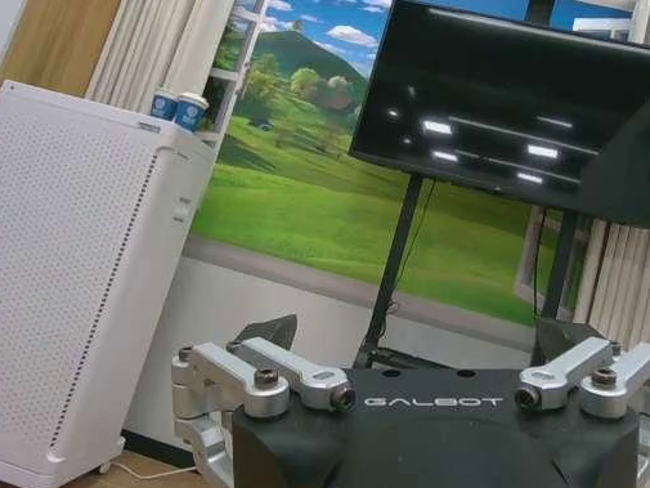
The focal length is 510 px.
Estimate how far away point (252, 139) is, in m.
1.86
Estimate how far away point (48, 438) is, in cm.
125.6
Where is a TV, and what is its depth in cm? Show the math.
Location: (520, 110)
Edges: (503, 195), (536, 26)
Size in the image = √((536 - 503)² + (195 - 26)²) = 172 px
Real size ≈ 55.4 cm
Distance from the camera = focal length × real size / size in the image = 510 × 55.4 / 172 = 164.3 cm
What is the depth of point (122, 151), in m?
1.37
